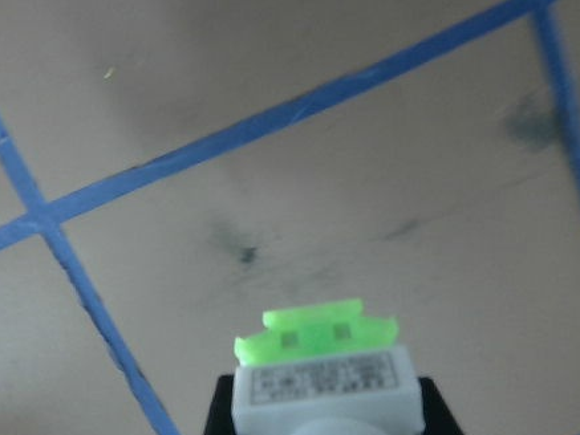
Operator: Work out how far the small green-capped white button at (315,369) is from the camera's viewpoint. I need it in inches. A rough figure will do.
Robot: 5
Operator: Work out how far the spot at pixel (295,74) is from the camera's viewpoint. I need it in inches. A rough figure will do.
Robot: 11
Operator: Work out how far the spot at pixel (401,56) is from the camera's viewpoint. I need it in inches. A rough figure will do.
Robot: 11
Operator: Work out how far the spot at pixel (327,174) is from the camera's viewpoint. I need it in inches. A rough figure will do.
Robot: 11
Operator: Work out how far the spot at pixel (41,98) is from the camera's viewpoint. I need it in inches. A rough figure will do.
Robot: 10
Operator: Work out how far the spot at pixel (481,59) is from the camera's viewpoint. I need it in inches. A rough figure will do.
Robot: 11
